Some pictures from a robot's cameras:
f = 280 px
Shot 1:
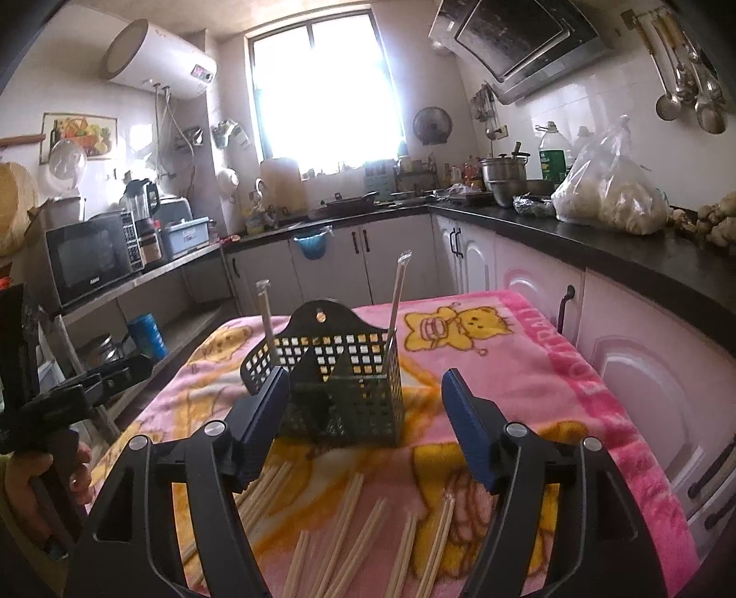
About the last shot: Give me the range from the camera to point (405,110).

68.5 in or so.

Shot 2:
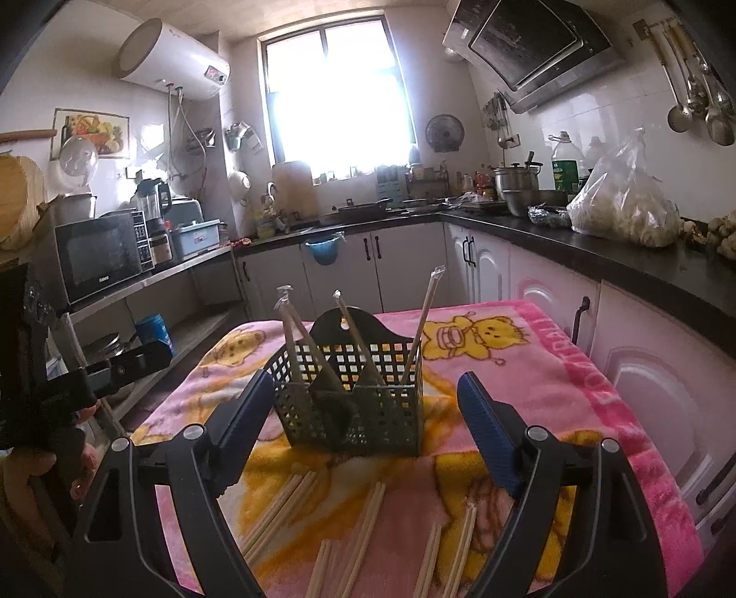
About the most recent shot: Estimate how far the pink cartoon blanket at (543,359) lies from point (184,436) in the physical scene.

Just about 18.9 in.

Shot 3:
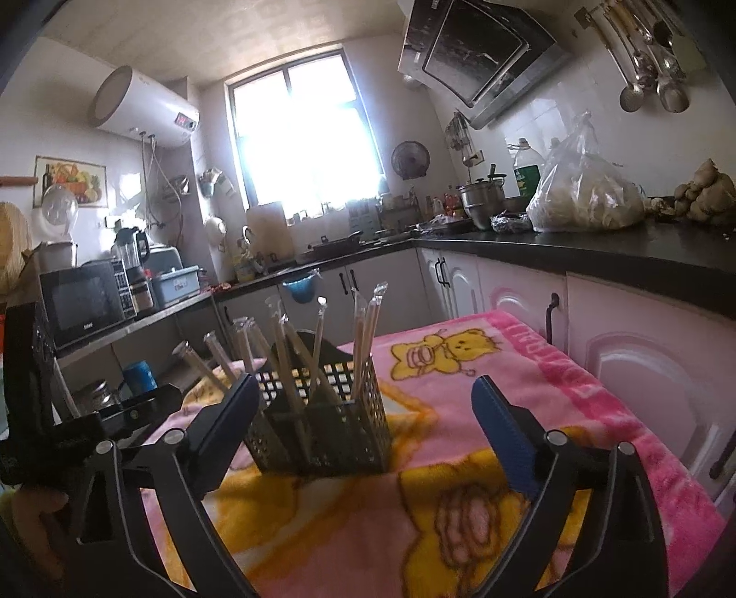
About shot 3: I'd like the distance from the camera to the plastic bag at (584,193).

Roughly 14.2 in.

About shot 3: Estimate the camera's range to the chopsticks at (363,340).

I'd say 9.0 in.

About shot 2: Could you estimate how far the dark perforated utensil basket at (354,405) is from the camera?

Its depth is about 11.1 in.

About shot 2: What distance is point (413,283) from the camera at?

About 63.7 in.

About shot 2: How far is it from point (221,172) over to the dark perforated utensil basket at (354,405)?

It comes to 78.9 in.

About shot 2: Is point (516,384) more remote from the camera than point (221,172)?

no

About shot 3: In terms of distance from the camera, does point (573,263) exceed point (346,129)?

no

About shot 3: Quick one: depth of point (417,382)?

17.5 in.

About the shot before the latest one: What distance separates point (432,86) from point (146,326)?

My estimate is 93.4 in.

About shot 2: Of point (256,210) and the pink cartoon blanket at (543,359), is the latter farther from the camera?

no

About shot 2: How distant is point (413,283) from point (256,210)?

It comes to 51.6 in.

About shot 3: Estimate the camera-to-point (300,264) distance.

I'd say 73.1 in.

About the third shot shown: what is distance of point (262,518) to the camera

Approximately 8.9 in.

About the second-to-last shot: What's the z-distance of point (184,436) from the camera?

It's roughly 2.6 in from the lens.

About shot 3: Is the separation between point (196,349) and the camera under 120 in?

yes

